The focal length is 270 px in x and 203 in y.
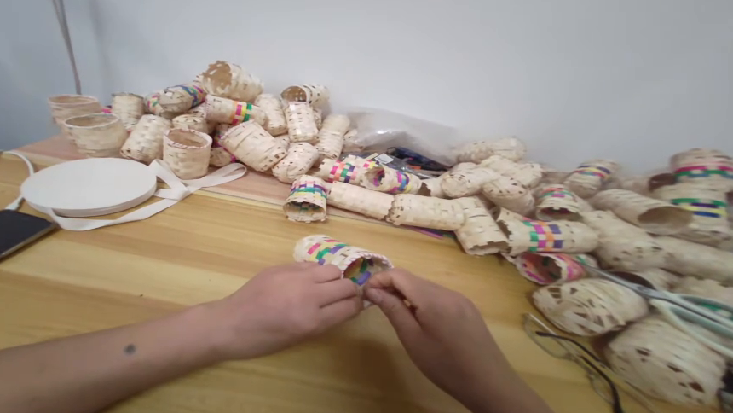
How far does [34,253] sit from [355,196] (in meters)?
0.428

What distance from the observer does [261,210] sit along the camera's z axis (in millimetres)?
413

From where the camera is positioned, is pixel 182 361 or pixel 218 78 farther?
pixel 218 78

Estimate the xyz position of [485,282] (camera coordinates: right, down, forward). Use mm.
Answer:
(162, 142, 457)

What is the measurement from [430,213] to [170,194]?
42.1cm

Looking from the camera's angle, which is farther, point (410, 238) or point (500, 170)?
point (500, 170)

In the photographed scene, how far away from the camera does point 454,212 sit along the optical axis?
0.482 metres

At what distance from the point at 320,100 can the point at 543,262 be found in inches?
22.62

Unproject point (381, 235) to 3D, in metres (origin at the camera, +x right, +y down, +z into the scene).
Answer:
(0.021, 0.061, 0.465)

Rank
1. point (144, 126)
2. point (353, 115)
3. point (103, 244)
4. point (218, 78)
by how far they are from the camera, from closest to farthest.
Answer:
point (103, 244) < point (144, 126) < point (218, 78) < point (353, 115)

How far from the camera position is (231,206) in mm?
399

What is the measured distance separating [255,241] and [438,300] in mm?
252

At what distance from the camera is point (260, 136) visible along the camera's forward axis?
0.441m

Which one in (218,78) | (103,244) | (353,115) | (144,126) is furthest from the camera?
(353,115)

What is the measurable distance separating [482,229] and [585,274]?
15.2cm

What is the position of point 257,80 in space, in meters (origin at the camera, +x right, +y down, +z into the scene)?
(-0.223, -0.349, 0.495)

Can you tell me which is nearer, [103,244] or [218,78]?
[103,244]

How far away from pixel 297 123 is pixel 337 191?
0.218 m

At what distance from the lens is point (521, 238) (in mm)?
469

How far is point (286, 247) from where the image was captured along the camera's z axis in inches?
15.16

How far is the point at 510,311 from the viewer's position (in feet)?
1.383

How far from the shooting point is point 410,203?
463mm

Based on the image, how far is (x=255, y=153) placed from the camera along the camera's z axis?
1.436 feet
